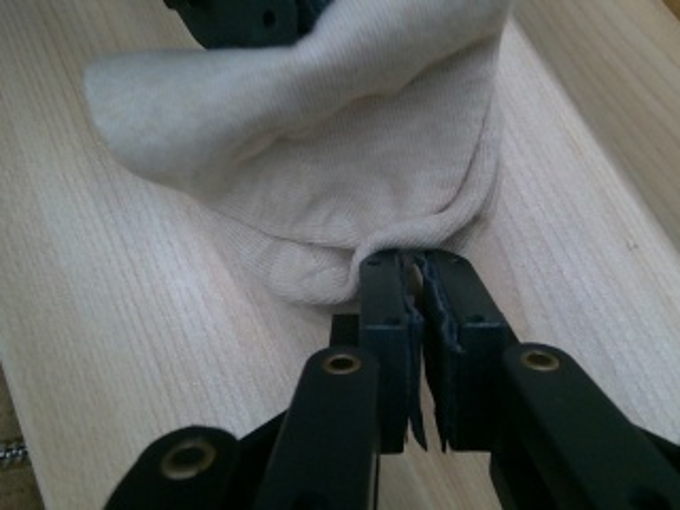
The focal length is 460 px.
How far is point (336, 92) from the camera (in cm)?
8.3
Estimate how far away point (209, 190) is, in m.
0.099
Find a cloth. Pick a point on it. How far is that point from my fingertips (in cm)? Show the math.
Where the fingertips would meet: pixel (407, 290), depth ≈ 11.2 cm
Cloth: pixel (372, 111), depth ≈ 8.9 cm
Ahead = object depth − fingertip depth = 8.9 − 11.2 = -2.3 cm
Right of the fingertips ≈ -0.8 cm
Down from the fingertips ≈ -3.6 cm
Distance = √(ahead² + right² + down²) = √((-2.3)² + (-0.8)² + (-3.6)²) = 4.3 cm
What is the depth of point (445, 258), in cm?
8.8
